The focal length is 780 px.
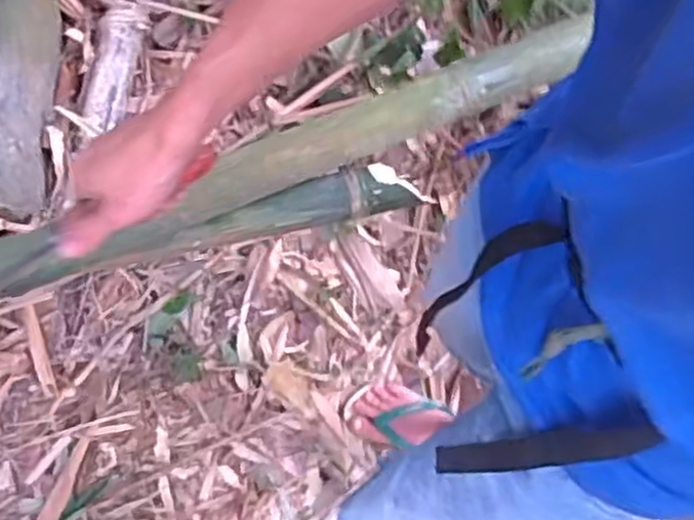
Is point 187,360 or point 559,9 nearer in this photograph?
point 559,9

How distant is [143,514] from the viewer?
43.51 inches

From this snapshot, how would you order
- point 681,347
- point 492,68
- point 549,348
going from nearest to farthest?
point 681,347 → point 549,348 → point 492,68

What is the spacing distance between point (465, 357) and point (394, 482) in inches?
8.03

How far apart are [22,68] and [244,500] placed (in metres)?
0.727

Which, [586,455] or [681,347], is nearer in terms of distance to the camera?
[681,347]

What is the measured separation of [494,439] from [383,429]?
68.8 centimetres

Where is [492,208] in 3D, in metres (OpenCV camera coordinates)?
(0.107, -0.039, 0.619)

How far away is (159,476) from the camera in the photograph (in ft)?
3.710

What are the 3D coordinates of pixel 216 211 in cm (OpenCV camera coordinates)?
(-13.9, -5.2, 80.9)

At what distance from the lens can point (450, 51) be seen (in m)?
1.057

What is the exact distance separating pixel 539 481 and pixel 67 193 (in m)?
0.742

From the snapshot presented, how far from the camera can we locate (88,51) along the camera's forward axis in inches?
42.55

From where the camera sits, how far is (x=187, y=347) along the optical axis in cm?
118.0

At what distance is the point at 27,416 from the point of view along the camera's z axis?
41.46 inches

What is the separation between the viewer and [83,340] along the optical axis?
109.5 cm

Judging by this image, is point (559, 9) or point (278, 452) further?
point (278, 452)

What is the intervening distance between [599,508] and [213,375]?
2.357 feet

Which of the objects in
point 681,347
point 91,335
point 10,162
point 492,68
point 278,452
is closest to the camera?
point 681,347

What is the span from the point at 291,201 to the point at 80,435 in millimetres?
503

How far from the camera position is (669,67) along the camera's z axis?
1.185 feet

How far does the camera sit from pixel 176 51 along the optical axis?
118.1 centimetres

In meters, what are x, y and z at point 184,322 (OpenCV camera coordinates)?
(-0.254, 0.098, 1.176)
